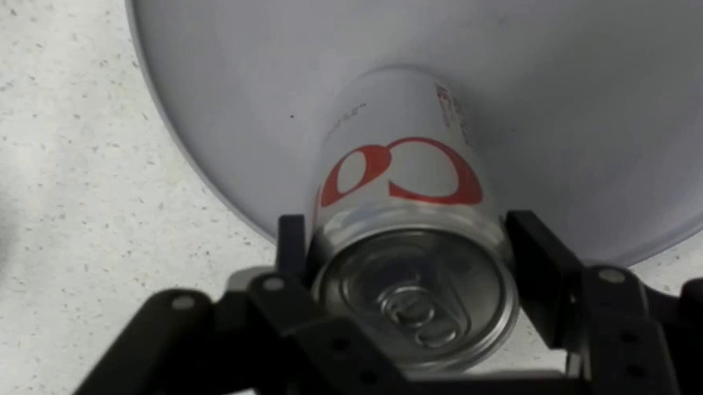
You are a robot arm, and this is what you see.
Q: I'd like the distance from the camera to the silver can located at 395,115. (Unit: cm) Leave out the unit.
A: 18.9
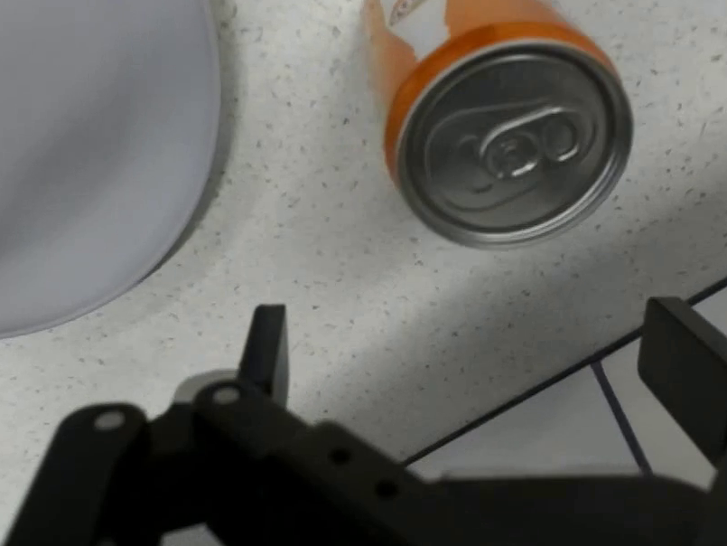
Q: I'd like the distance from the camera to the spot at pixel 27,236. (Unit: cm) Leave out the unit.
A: 27.4
